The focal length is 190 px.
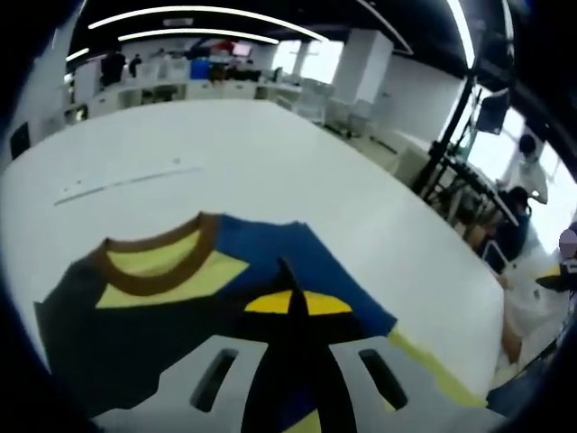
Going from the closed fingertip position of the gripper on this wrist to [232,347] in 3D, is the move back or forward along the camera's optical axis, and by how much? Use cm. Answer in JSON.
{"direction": "back", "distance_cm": 7.1}

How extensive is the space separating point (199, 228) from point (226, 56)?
18.966 feet

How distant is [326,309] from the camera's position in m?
0.085

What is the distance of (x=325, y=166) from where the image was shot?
1.269 ft

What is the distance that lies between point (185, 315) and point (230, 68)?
7.764 ft

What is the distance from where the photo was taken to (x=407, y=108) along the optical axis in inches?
131.11

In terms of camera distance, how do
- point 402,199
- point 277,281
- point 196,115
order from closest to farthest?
point 277,281, point 402,199, point 196,115

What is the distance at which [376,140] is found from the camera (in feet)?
13.894

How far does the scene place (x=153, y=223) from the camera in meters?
0.168

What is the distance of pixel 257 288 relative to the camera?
0.494ft

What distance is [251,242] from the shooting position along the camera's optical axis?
0.188 metres

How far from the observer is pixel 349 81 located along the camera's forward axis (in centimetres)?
320.6

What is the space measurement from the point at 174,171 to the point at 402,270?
1.158 feet

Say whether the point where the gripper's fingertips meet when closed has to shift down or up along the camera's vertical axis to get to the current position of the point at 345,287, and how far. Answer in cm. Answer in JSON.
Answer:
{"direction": "down", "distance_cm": 2.3}

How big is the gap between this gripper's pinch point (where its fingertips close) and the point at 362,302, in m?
0.082

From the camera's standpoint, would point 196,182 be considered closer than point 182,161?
Yes

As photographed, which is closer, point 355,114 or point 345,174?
point 345,174

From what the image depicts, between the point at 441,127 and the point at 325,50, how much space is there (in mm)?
3728

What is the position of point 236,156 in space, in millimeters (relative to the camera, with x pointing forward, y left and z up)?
(325, 107, 99)

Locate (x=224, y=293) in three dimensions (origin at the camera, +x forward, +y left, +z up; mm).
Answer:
(139, 58, -67)

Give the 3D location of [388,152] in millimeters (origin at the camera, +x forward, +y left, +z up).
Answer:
(3940, -2131, 1353)

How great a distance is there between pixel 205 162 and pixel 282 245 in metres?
0.200

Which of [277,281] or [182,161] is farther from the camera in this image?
[182,161]

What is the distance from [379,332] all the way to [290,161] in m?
0.317

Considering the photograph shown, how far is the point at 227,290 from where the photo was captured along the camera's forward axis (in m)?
0.142

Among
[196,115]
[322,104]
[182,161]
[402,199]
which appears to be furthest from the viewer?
[322,104]

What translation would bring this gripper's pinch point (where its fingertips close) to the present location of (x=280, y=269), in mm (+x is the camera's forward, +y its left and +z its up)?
(47, 12, -3)
